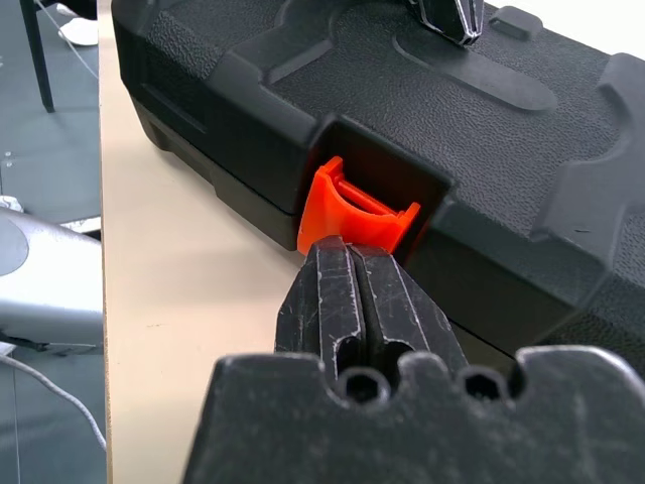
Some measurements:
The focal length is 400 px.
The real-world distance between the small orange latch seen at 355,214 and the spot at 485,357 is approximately 5.4cm.
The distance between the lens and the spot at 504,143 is 11.4cm.
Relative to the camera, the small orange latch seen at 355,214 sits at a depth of 10.5cm.
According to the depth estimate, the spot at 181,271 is 14.7cm from the camera.
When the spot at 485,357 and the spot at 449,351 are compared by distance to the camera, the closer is the spot at 449,351.
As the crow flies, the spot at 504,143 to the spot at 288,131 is 6.2cm.
